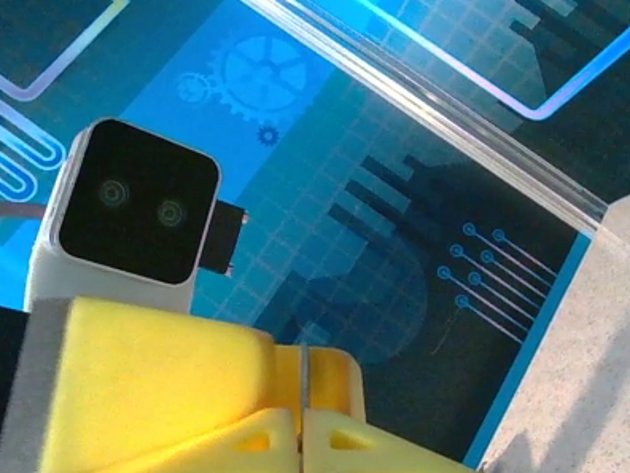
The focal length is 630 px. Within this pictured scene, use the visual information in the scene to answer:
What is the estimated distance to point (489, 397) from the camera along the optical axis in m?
0.806

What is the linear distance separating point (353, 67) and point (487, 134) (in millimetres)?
210

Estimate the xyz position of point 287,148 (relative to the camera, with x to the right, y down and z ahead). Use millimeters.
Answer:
(-38, -119, 845)

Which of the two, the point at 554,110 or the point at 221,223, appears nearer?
the point at 221,223

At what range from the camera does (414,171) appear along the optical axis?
2.853 feet

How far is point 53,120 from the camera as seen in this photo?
31.44 inches

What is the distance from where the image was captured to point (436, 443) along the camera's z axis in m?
0.776

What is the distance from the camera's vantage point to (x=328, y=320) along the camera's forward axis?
79.1 centimetres

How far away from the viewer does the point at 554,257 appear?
0.877 m

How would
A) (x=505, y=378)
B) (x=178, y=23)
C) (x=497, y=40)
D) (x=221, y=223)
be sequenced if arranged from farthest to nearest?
(x=178, y=23), (x=505, y=378), (x=497, y=40), (x=221, y=223)

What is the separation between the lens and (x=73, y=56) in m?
0.828

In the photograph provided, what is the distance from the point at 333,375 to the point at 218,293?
2.243 feet

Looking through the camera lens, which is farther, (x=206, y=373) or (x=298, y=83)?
(x=298, y=83)

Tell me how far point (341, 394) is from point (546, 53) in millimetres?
716

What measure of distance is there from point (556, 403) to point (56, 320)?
62.2 centimetres

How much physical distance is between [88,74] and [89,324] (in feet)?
2.643

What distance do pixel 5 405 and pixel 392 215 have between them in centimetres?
72.9

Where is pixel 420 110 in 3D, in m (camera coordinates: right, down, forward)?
(0.149, -0.178, 0.881)

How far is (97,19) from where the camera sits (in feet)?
2.785

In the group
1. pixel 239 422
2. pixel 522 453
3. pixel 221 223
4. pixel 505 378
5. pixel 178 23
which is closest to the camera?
pixel 239 422

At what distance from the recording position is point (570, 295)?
77.2cm

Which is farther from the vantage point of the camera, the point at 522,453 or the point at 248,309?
the point at 248,309

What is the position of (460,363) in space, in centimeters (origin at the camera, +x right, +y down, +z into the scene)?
(18.6, 16.2, 80.9)
